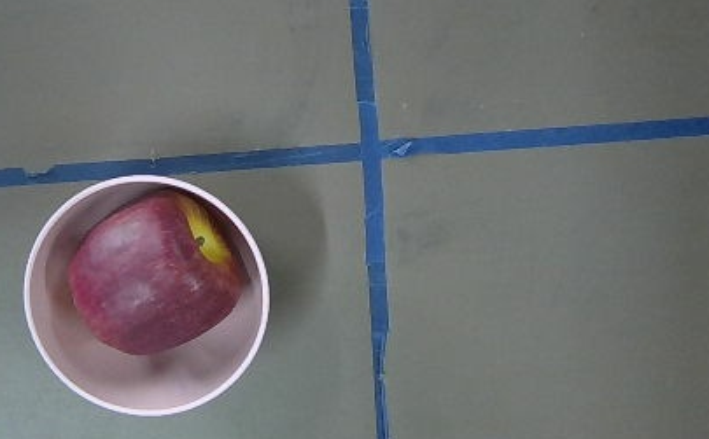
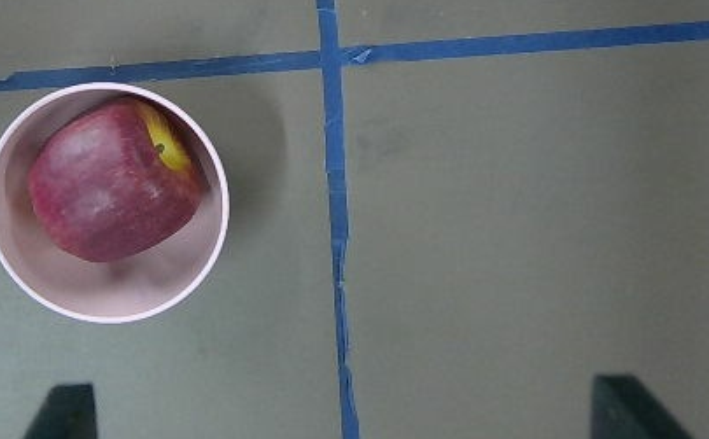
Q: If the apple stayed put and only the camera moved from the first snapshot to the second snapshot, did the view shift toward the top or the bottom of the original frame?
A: the bottom
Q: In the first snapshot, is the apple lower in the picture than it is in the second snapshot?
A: yes
